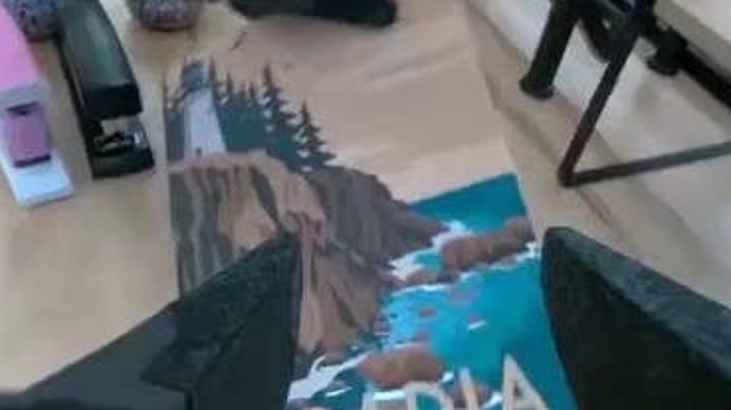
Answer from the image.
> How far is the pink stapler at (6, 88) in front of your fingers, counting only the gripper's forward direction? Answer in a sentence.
Along the gripper's pointing direction, the pink stapler at (6, 88) lies ahead of the fingertips by 205 mm.
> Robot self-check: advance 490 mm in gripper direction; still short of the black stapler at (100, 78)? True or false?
False.
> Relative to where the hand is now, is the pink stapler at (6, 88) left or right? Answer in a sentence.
The side of the gripper that the pink stapler at (6, 88) is on is the left.
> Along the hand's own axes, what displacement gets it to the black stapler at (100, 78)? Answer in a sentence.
It's 161 mm to the left, 32 mm down and 249 mm forward.
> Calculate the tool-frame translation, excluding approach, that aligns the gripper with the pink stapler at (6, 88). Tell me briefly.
Go 188 mm to the left and 25 mm down.
